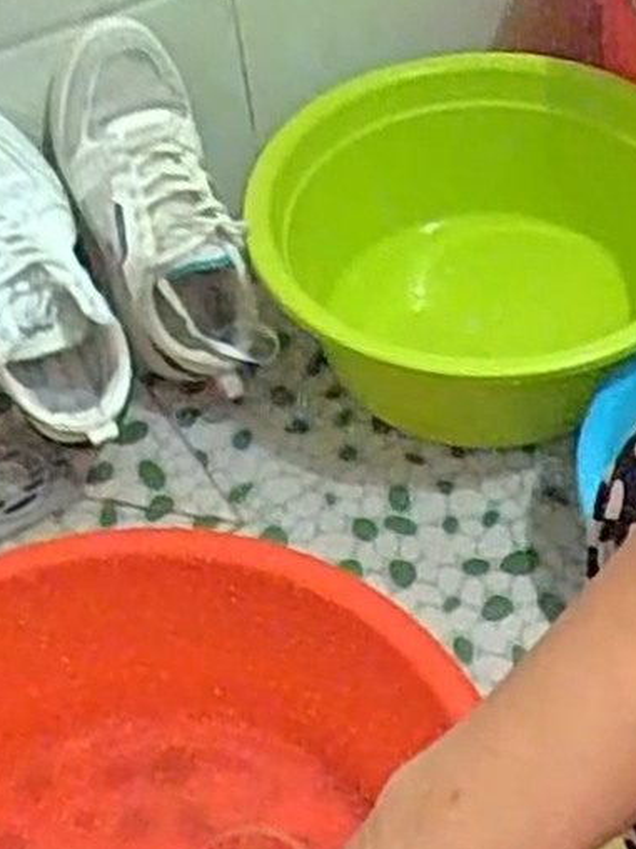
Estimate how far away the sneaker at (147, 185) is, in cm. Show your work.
Edges: (88, 26), (235, 399)
Actual span parallel to the image plane ≈ 31.9 cm
Apparent span = sqrt((235 - 88)^2 + (399 - 26)^2) = 401 px
Focal length ≈ 1230 px
Depth = focal length * actual span / apparent span = 1230 * 31.9 / 401 = 97.8 cm
